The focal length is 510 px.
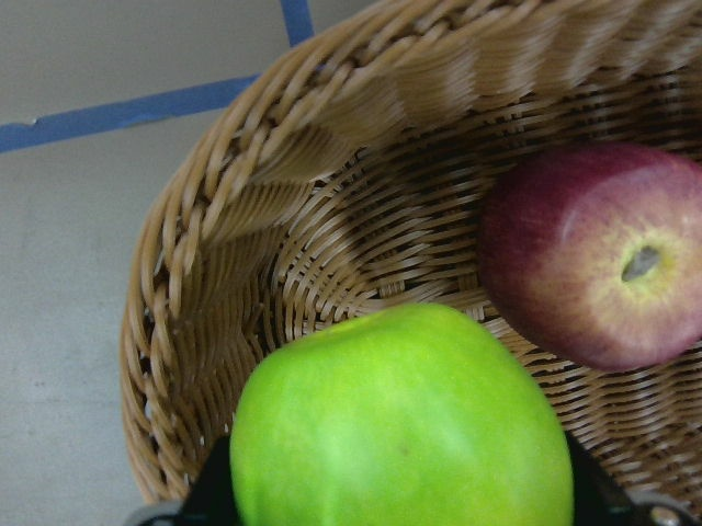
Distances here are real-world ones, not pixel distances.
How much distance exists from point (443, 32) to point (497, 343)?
0.085m

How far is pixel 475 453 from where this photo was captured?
0.123 m

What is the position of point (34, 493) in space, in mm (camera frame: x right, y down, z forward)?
(-149, 108, 231)

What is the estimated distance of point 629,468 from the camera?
0.770ft

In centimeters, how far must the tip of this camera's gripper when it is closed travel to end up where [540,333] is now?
6.1

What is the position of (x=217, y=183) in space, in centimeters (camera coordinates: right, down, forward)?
(-3.8, -2.1, 13.8)

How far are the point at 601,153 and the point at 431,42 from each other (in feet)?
0.215

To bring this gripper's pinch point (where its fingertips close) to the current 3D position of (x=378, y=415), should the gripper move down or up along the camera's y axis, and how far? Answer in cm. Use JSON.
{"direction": "up", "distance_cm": 2.1}

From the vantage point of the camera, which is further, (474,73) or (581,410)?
(581,410)

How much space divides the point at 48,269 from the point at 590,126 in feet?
0.742

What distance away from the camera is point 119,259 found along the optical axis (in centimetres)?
20.6

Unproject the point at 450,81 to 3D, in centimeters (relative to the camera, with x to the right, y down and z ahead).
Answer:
(3.0, -5.8, 16.5)

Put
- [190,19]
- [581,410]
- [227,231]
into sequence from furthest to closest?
1. [581,410]
2. [190,19]
3. [227,231]

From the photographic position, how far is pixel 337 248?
0.205 metres

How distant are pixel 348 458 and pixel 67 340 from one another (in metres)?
0.150

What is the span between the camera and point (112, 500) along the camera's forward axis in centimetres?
23.6

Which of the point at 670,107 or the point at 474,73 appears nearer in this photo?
the point at 474,73

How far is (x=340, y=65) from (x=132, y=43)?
3.89 inches

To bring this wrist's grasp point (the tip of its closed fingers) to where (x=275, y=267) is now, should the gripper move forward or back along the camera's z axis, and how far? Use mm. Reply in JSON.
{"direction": "forward", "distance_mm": 44}

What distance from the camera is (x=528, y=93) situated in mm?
196

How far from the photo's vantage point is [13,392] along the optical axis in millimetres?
217

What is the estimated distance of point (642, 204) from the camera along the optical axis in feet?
0.472

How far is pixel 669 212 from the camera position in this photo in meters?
0.144

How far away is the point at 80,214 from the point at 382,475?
15.6 cm

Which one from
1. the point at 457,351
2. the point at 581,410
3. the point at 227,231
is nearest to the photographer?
the point at 457,351

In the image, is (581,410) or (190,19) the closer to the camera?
(190,19)

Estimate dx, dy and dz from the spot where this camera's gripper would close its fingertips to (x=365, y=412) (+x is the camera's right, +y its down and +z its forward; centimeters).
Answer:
(-0.9, -2.2, -3.3)
